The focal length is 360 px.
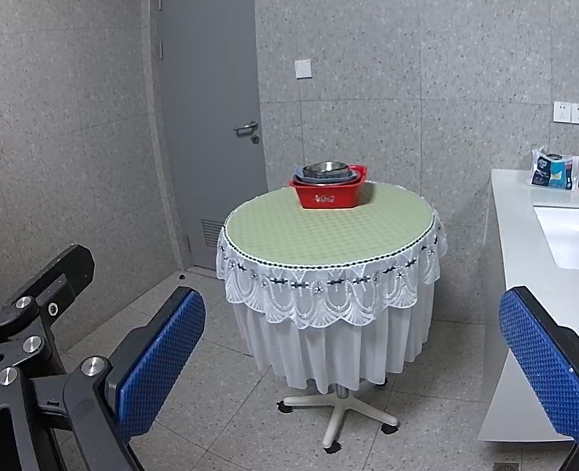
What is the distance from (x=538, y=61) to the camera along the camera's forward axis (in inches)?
43.13

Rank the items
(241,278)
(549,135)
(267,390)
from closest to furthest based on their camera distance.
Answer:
(241,278), (549,135), (267,390)

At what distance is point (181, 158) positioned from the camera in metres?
2.323

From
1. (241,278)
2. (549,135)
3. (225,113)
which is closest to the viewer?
(241,278)

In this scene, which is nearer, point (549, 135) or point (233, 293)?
point (233, 293)

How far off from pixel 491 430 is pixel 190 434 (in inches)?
48.06

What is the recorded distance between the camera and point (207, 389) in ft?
5.226

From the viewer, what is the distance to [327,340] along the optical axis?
83.3 cm

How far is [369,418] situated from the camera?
4.359 ft

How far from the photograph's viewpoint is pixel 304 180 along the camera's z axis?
1033mm

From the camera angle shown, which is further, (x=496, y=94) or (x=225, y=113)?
(x=225, y=113)

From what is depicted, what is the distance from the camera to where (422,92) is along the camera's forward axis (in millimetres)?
1409

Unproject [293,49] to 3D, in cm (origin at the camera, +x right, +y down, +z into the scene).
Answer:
(-0.3, -91.5, 160.7)

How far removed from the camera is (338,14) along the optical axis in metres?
1.433

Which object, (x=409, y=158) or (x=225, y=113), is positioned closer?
(x=409, y=158)

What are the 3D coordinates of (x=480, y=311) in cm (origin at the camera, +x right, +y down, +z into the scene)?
(99.9, 43.6, 169.1)

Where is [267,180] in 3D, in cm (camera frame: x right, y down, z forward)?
(-12.8, -30.5, 200.1)

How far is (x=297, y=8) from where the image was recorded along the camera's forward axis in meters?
1.508

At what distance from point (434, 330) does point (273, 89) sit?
1.530 m

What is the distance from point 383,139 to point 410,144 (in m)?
0.129

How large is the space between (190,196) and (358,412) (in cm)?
174.7

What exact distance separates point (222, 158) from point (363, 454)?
1.752 m

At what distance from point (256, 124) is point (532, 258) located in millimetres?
1558
